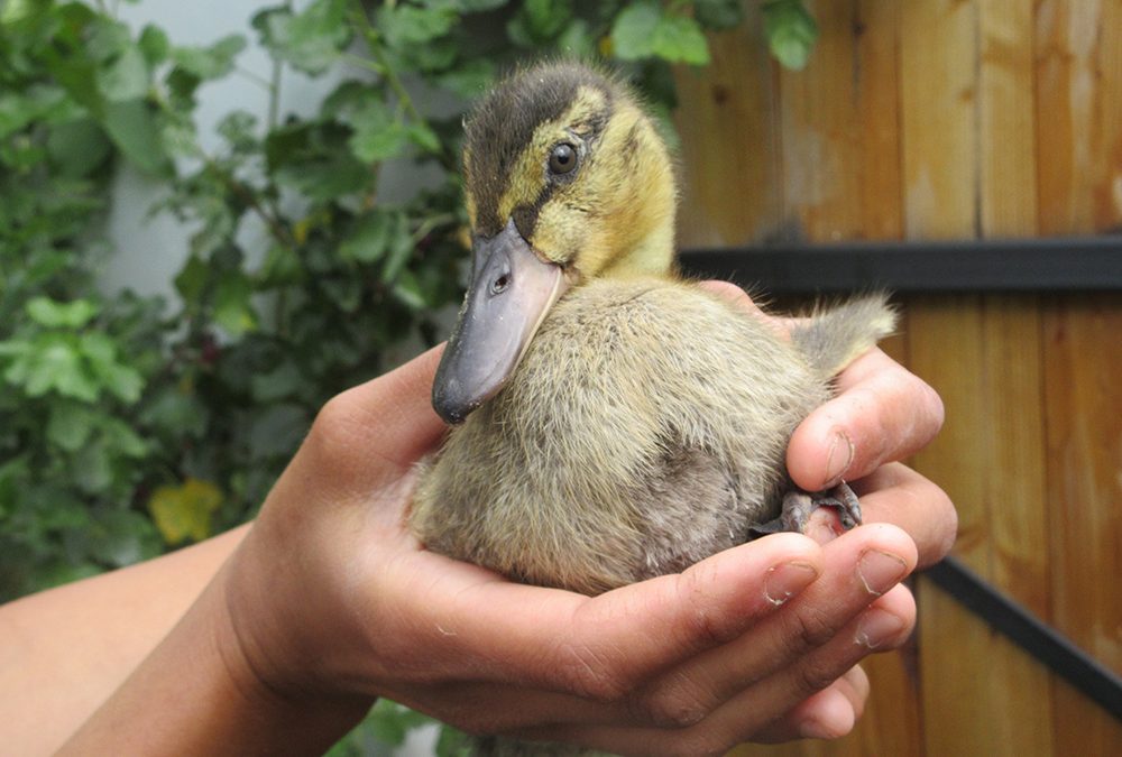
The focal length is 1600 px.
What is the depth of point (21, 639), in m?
0.375
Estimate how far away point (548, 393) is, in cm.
28.9
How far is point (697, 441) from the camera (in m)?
0.282
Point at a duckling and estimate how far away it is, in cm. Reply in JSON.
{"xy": [607, 362], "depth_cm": 28.8}
